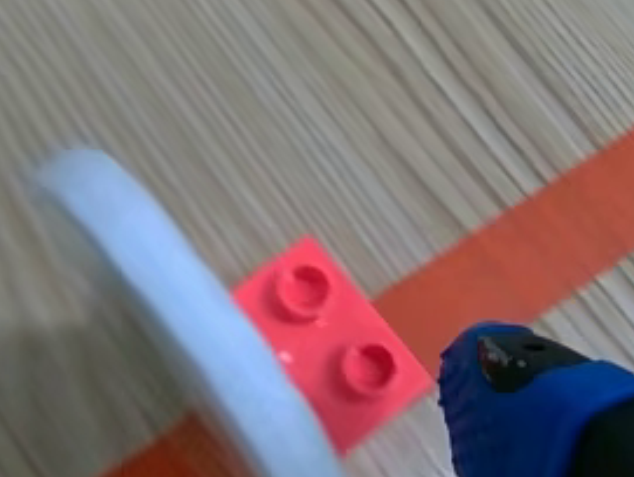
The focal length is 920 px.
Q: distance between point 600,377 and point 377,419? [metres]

0.059 meters.

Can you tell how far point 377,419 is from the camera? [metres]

0.158 meters.

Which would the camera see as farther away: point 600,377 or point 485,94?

Point 485,94.

